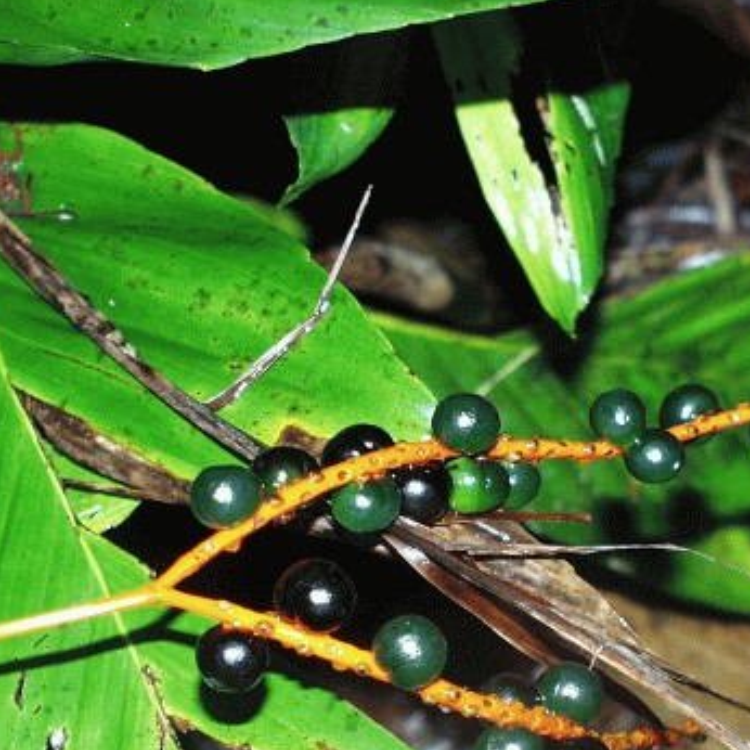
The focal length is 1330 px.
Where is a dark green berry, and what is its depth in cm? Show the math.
Pixel: (315, 595)
Opposite edges: (274, 588), (354, 601)
Span in pixels = sqrt((354 - 274)^2 + (601 - 588)^2) = 81 px
Real span ≈ 1.1 cm
Distance from the camera = focal length * real span / span in pixels = 1330 * 1.1 / 81 = 18.1 cm
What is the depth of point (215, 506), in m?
0.178
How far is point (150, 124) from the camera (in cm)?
26.2
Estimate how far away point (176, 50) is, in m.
0.195
